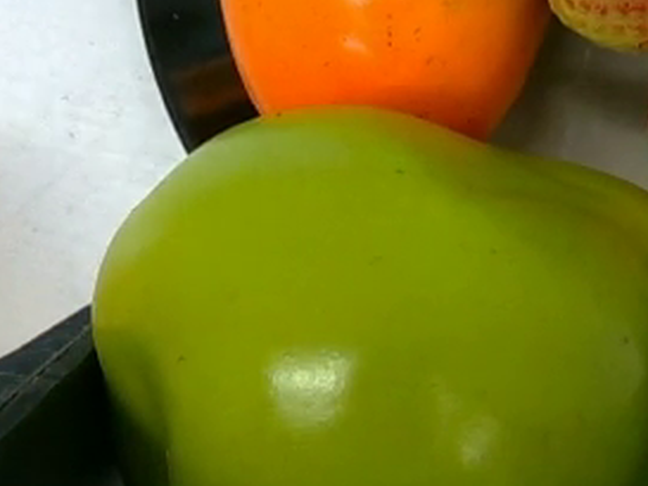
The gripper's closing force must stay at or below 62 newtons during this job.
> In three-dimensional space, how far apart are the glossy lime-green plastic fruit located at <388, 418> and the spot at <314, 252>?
19 millimeters
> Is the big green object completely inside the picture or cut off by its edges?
It is cut off by the edges of the picture.
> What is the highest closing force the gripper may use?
The gripper may use at most 62 newtons.
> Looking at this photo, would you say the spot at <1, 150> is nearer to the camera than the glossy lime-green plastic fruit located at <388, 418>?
no
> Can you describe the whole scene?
A large, glossy lime-green object fills most of the view, with a smooth orange object behind it and part of a rough yellowish object in the top right corner. A curved black item is at the upper left and a dark part is at the lower left. The surface behind them is pale.
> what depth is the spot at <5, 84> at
230 millimeters
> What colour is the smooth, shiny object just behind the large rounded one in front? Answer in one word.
Orange
